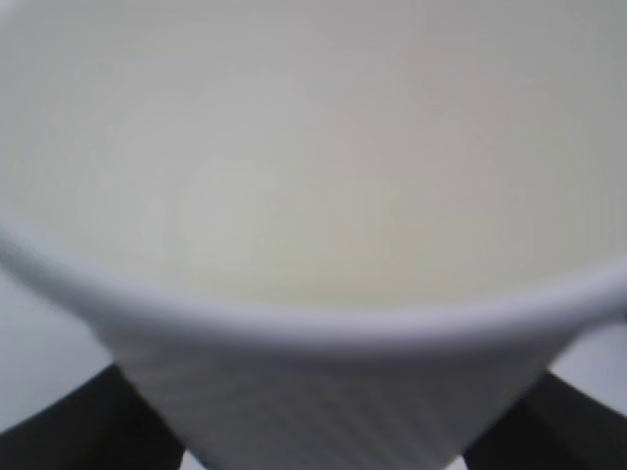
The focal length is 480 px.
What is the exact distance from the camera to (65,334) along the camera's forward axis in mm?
379

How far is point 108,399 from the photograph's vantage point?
0.076m

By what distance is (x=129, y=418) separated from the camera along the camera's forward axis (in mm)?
77

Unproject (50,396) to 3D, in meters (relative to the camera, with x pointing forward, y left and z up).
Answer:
(0.339, 0.183, -0.123)

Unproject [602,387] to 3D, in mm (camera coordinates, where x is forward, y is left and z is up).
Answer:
(310, -184, -107)

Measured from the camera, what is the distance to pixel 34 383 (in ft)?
1.140

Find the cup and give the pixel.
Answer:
(313, 176)

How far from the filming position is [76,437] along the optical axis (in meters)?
0.067

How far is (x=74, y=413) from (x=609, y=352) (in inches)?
13.82

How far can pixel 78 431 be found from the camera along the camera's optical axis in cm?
6.8

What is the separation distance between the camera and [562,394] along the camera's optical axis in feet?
0.251

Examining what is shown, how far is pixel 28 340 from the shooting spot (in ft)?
1.240

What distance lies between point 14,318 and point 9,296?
3.0cm
